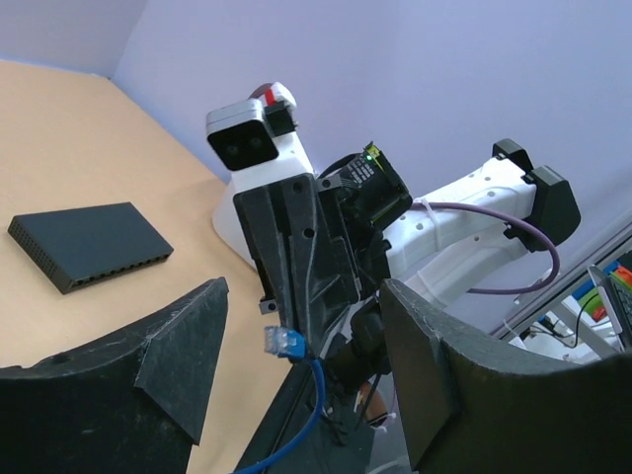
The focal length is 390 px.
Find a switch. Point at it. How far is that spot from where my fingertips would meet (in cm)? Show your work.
Where the fingertips would meet: pixel (303, 284), depth ~ 14.9 cm
Switch: pixel (89, 242), depth ~ 44.3 cm
Ahead = object depth - fingertip depth = 44.3 - 14.9 = 29.4 cm
Right of the fingertips ~ -25.9 cm
Down from the fingertips ~ -1.6 cm
Distance = sqrt(ahead**2 + right**2 + down**2) = sqrt(29.4**2 + (-25.9)**2 + (-1.6)**2) = 39.2 cm
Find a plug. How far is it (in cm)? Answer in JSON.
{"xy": [279, 341], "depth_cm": 17.8}
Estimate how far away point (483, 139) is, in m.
0.734
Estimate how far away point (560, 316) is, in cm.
77.0
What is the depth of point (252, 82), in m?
0.808
